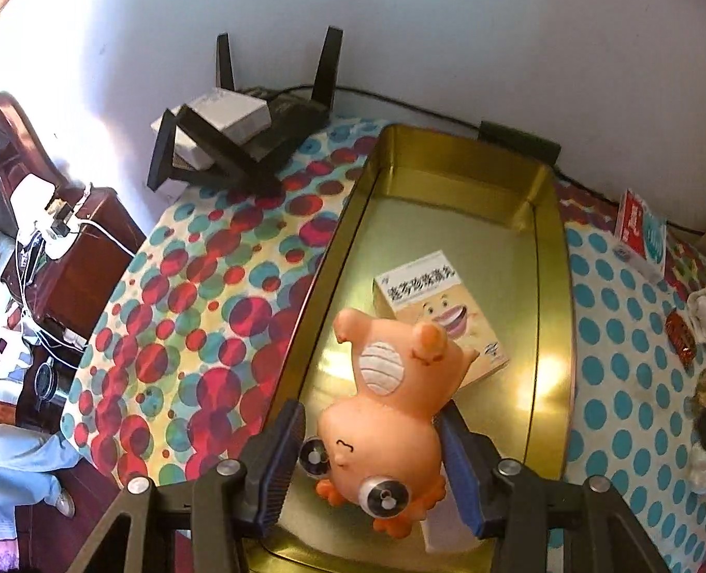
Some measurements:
Which object lies further away from the lens, the small yellow box near <425, 284> or the orange toy pig near <388, 419>?
Answer:
Of the small yellow box near <425, 284> and the orange toy pig near <388, 419>, the one sitting further away is the small yellow box.
Which object lies further away from the lens, the spot at <377, 270> or the gold tin near <456, 170>?
Answer:
Of the spot at <377, 270> and the gold tin near <456, 170>, the one sitting further away is the gold tin near <456, 170>.
Which object lies further away from the lens, the spot at <146, 153> or the spot at <203, 335>?
Answer:
Of the spot at <146, 153> and the spot at <203, 335>, the one sitting further away is the spot at <146, 153>.
